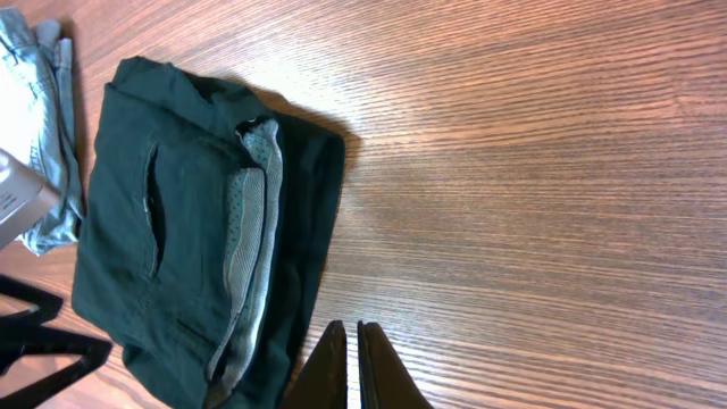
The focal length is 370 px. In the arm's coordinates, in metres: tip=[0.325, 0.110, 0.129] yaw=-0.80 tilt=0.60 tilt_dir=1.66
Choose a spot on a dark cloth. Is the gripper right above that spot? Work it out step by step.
Dark cloth: at (150, 294)
Going straight down, the gripper lands at: (471, 248)
Offset right in the image: about -0.258 m
Offset up in the image: about -0.058 m
Image right, in the arm's axes = (cos(yaw), sin(yaw)) = (cos(-0.80), sin(-0.80)) = (0.697, -0.717)
Image up, in the arm's axes = (-sin(yaw), cos(yaw)) = (0.717, 0.697)
Move = offset right * image right + offset up * image up = -0.258 * (0.697, -0.717) + (-0.058) * (0.717, 0.697) = (-0.221, 0.145) m
New position = tip + move = (0.325, 0.110) + (-0.221, 0.145) = (0.104, 0.255) m
Length of the move = sqrt((-0.221)^2 + 0.145^2) = 0.264 m
Lined up (within 0.02 m)? 0.264 >= 0.02, so no
